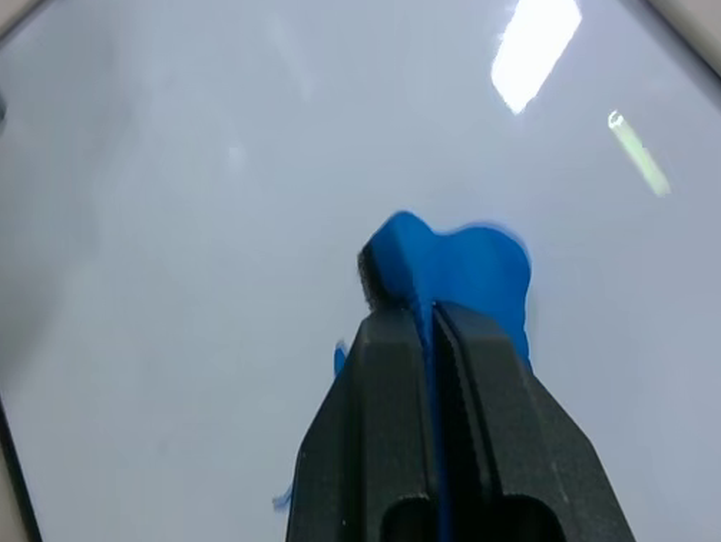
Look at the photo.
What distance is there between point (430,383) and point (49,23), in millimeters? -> Looks like 195 mm.
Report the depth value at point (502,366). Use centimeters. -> Roughly 7.1 cm from the viewpoint.
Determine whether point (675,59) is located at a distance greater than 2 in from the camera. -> yes
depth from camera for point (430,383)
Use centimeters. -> Around 7.8 cm.
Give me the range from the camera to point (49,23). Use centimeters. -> 19.4 cm from the camera.
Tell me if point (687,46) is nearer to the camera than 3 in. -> no
